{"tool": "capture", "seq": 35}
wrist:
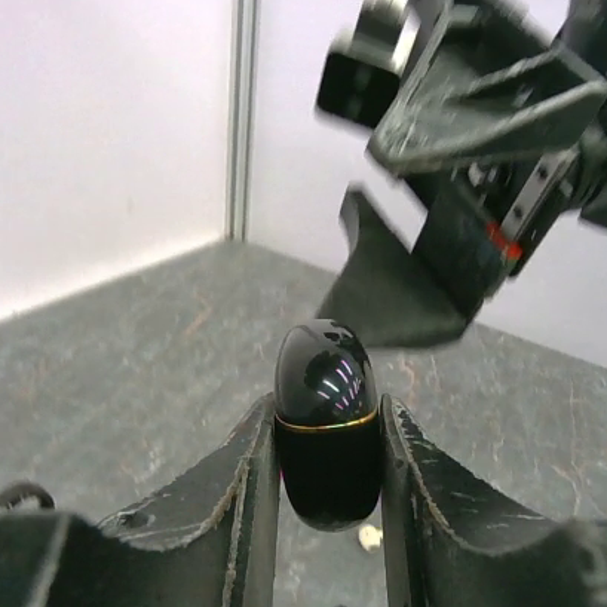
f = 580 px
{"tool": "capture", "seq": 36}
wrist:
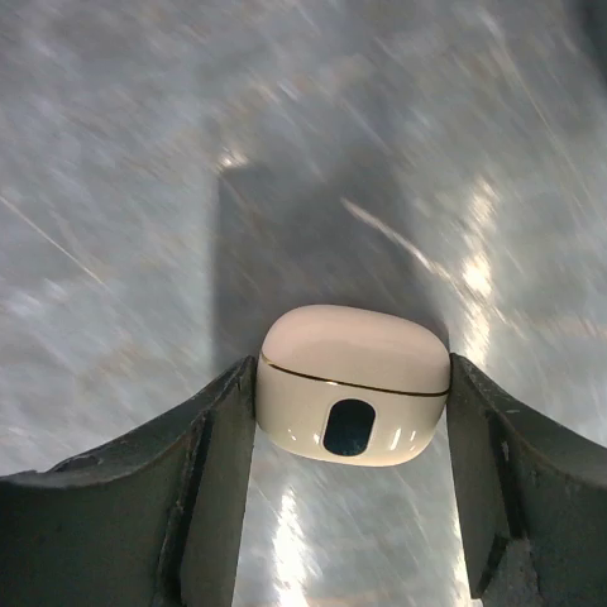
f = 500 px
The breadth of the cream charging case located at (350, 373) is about 5.1 centimeters.
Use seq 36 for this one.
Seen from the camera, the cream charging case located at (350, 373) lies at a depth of 12.6 centimeters.
